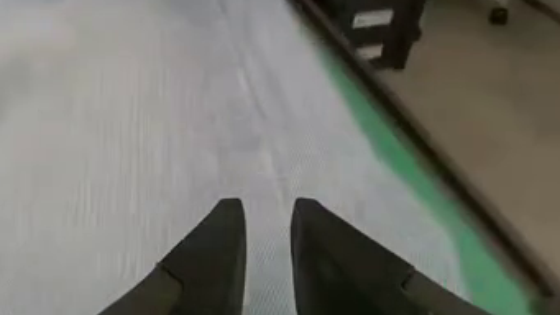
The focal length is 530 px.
Nearer to camera: the surface at (483, 174), or the surface at (398, 158)?
Answer:
The surface at (398, 158)
I need to know: is the surface at (138, 184) over 100 millimetres from the camera?
Answer:
Yes
Judging from the image, how far is the surface at (398, 158) from the surface at (524, 166)? (Unit: millimeters) No need to be exact.
Answer:
1399 millimetres
Depth to the surface at (524, 166), please. (Unit: millimeters) No need to be exact.
Answer:
1524 millimetres
Compare the depth of the surface at (529, 271) and the surface at (391, 94); which is closer to the camera?
Answer:
The surface at (529, 271)
